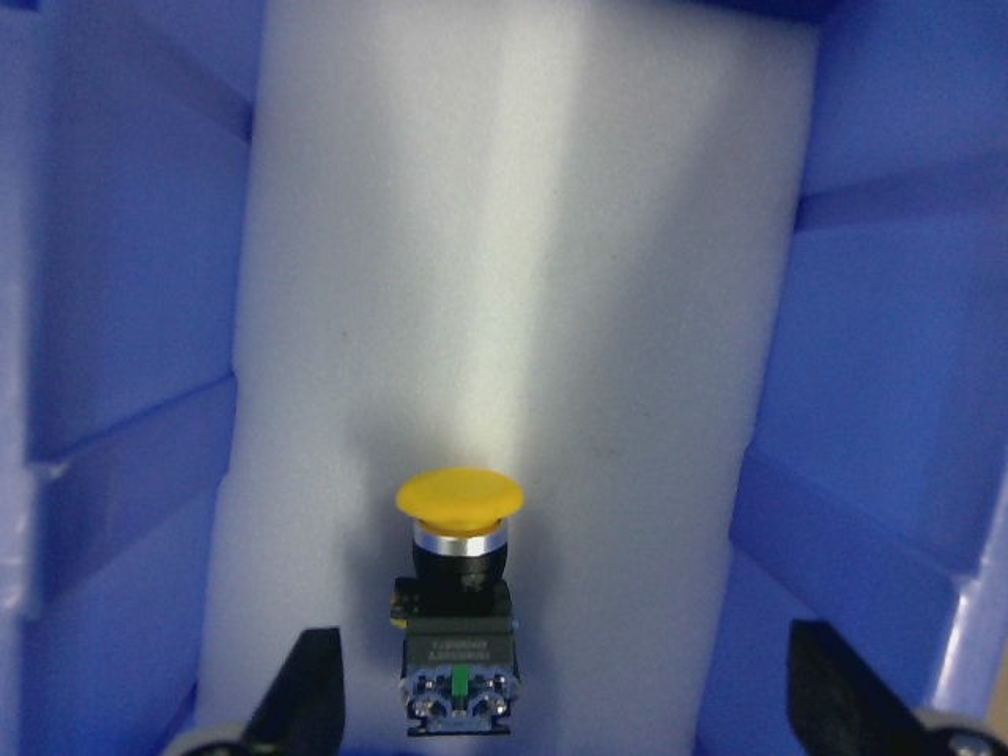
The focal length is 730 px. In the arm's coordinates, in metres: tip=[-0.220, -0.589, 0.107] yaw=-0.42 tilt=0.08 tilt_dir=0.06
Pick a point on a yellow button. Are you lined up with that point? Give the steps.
Yellow button: pixel (463, 503)
Spot straight below the gripper: (524, 527)
Gap right in the image: about -0.021 m
Gap up in the image: about 0.015 m
Image right, in the arm's axes = (cos(yaw), sin(yaw)) = (cos(-0.42), sin(-0.42)) = (0.913, -0.408)
Image up, in the arm's axes = (-sin(yaw), cos(yaw)) = (0.408, 0.913)
Move = gap right * image right + gap up * image up = -0.021 * (0.913, -0.408) + 0.015 * (0.408, 0.913) = (-0.013, 0.022) m
Target = tip + move = (-0.220, -0.589) + (-0.013, 0.022) = (-0.233, -0.567) m
Length of the move = sqrt((-0.013)^2 + 0.022^2) = 0.026 m
Lined up (within 0.02 m)? 0.026 >= 0.02, so no
